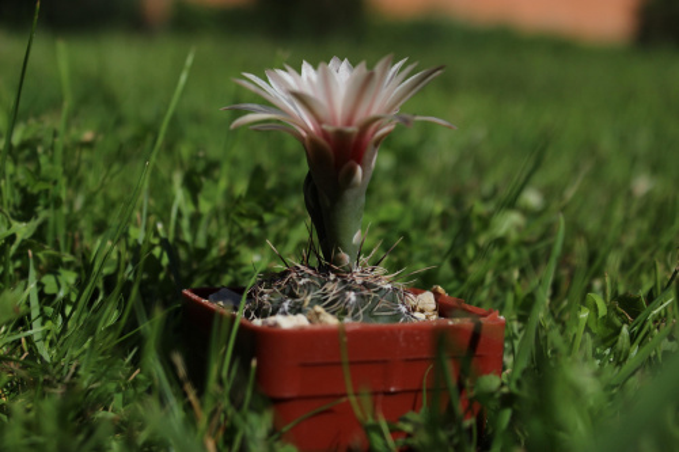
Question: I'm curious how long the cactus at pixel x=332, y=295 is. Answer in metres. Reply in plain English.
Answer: The longest visible dimension of the cactus at pixel x=332, y=295 is 0.040 metres.

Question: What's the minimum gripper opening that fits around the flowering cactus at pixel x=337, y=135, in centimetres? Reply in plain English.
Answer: The real-world width of the flowering cactus at pixel x=337, y=135 is close to 5.2 centimetres.

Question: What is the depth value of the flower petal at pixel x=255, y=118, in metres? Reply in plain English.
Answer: Relative to the camera, the flower petal at pixel x=255, y=118 sits at a depth of 0.260 metres.

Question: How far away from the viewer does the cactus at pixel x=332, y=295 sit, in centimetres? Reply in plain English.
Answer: Looking through the camera, the cactus at pixel x=332, y=295 is about 27.6 centimetres away.

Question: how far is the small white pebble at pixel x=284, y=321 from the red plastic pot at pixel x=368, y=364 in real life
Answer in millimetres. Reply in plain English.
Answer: The segment joining the red plastic pot at pixel x=368, y=364 and the small white pebble at pixel x=284, y=321 has a length of 22 millimetres.

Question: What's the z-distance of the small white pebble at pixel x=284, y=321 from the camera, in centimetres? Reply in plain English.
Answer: In camera coordinates, the small white pebble at pixel x=284, y=321 has a depth of 26.5 centimetres.

